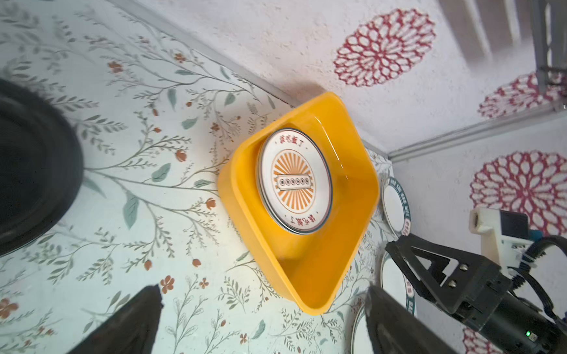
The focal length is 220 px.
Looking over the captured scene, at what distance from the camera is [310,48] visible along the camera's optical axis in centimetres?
41.3

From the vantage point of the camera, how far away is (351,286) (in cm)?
48.8

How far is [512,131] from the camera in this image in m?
0.66

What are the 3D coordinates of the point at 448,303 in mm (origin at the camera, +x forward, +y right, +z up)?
(250, 172, -125)

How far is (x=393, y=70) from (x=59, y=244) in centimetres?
59.7

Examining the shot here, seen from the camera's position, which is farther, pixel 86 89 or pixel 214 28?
pixel 214 28

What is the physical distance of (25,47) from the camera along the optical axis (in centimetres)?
19.5

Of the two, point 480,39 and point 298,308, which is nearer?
point 298,308

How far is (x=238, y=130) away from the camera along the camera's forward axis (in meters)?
0.36

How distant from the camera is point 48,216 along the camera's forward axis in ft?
0.57

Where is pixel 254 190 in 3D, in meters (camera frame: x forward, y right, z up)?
(0.353, -0.051, -0.021)

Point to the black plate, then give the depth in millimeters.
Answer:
(13,182), 167 millimeters

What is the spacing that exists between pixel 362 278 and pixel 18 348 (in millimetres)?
543

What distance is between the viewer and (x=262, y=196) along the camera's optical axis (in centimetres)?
33.3

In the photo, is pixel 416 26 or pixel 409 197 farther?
pixel 409 197

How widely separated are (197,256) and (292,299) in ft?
0.43

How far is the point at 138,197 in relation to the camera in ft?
0.79

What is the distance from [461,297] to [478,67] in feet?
1.50
